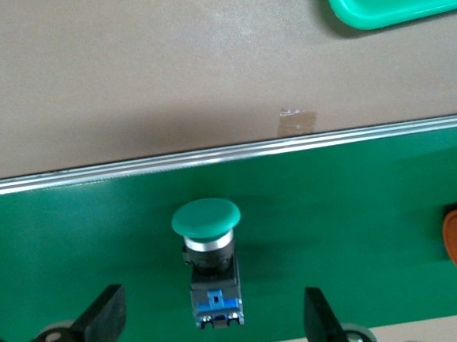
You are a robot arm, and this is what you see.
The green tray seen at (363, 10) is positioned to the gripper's right.
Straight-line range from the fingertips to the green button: 41 mm.
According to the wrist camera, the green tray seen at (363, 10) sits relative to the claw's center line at 170 mm up.
